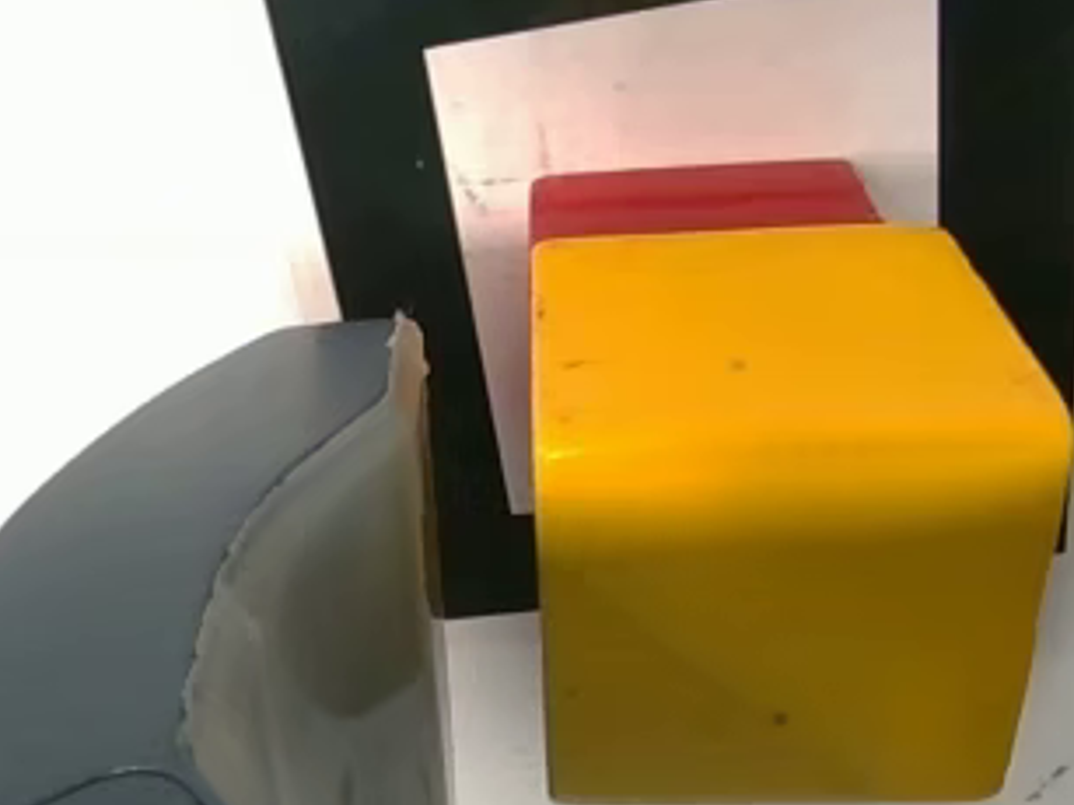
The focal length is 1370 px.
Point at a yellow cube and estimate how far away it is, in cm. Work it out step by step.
Pixel: (802, 439)
Edges: (536, 512), (1061, 512)
Apparent size = 1061 - 536 = 525 px
Real size ≈ 4.1 cm
Distance from the camera = focal length * real size / apparent size = 1370 * 4.1 / 525 = 10.7 cm
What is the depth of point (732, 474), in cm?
10.8
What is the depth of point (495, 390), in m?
0.19
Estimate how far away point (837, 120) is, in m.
0.17
